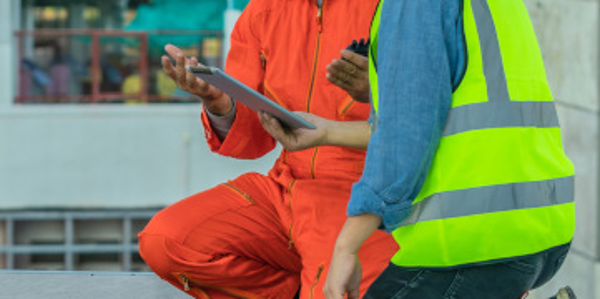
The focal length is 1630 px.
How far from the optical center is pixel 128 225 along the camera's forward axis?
32.0m

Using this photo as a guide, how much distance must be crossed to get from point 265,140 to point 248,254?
15.5 inches

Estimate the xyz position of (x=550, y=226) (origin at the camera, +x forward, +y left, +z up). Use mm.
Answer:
(4488, -677, -208)

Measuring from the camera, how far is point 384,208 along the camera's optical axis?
4242 mm

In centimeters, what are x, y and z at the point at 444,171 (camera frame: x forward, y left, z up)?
(435, -38, -6)

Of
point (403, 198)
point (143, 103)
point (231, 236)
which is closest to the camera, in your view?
point (403, 198)

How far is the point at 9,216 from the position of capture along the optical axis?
31035 mm

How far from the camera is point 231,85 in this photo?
4.42 metres

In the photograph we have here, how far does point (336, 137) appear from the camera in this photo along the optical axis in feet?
15.8

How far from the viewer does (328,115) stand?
5.33 metres

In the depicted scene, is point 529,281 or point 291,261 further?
point 291,261

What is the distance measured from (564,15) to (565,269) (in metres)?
3.63

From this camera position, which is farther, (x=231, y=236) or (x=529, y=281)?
(x=231, y=236)

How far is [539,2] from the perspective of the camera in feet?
76.6

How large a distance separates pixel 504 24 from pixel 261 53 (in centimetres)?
136

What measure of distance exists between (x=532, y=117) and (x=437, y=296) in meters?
0.57

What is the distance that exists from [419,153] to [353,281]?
42 centimetres

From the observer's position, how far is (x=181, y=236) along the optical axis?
5426 mm

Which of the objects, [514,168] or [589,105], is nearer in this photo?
[514,168]

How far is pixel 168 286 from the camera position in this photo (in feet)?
18.8

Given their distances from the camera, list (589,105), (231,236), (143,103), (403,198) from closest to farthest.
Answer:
(403,198), (231,236), (589,105), (143,103)

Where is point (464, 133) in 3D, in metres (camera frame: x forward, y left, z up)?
(4.33, -0.43, 0.04)

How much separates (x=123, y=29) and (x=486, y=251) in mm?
31910
